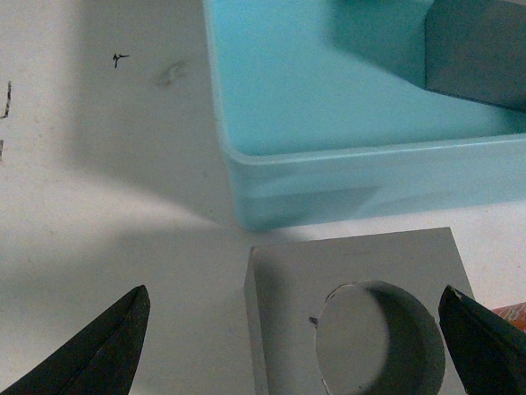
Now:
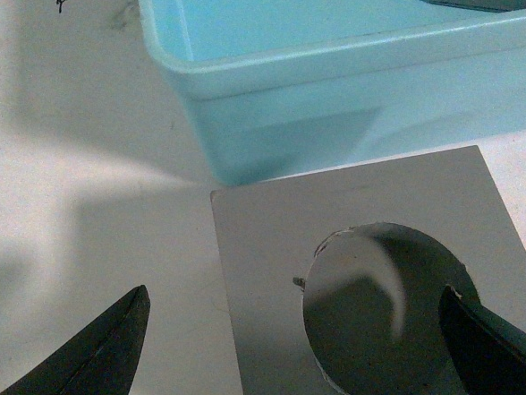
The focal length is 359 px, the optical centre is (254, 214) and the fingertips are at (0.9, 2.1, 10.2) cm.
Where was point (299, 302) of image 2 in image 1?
[313, 336]
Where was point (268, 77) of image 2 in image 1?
[301, 168]
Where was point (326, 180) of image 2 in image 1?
[336, 246]
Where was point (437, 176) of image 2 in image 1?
[418, 249]
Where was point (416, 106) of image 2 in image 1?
[409, 186]
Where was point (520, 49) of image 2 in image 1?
[490, 158]
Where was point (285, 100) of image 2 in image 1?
[309, 180]
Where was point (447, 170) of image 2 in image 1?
[426, 245]
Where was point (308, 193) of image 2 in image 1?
[323, 255]
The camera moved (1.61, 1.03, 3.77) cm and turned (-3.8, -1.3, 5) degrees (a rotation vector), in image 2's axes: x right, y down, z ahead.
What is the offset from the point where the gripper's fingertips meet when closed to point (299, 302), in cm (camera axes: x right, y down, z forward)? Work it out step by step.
Match in image 1: (313, 336)
Lens distortion: small
Without the rotation = (313, 336) rotated by (3.8, 1.3, -5) degrees = (329, 305)
Disparity in x = 329 − 299 = 30 px
Pixels from centre = 329 − 254 = 75 px
Depth = (focal length × move right − pixels from centre × move ahead) ÷ disparity = (359 × 1.61 − 75 × 3.77) ÷ 30 = (577.99 − 282.75) ÷ 30 = 295.24 ÷ 30 = 9.8 cm
Right of the camera = (x − centre x) × depth ÷ focal length = (299 − 254) × 9.8 ÷ 359 = 1.2 cm
Down from the camera = (y − centre y) × depth ÷ focal length = (302 − 214) × 9.8 ÷ 359 = 2.4 cm
From the fingertips = (right, down, depth) − fingertips = (1.2, 2.4, 9.8) − (0.9, 2.1, 10.2) = (0.3, 0.3, -0.4) cm
Would the fingertips close on that exact spot? yes
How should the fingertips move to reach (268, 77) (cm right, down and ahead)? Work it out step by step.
Match in image 1: (301, 168)
Lens distortion: small
Without the rotation = (301, 168) rotated by (3.8, 1.3, -5) degrees = (305, 139)
Disparity in y = 139 − 77 = 62 px
Pixels from centre = 139 − 214 = -75 px
Depth = (focal length × move down − pixels from centre × move ahead) ÷ disparity = (359 × 1.03 − (-75) × 3.77) ÷ 62 = (369.77 − (-282.75)) ÷ 62 = 652.52 ÷ 62 = 10.5 cm
Right of the camera = (x − centre x) × depth ÷ focal length = (268 − 254) × 10.5 ÷ 359 = 0.4 cm
Down from the camera = (y − centre y) × depth ÷ focal length = (77 − 214) × 10.5 ÷ 359 = -4.0 cm
From the fingertips = (right, down, depth) − fingertips = (0.4, -4.0, 10.5) − (0.9, 2.1, 10.2) = (-0.5, -6.1, 0.3) cm
Would the fingertips close on that exact spot? no
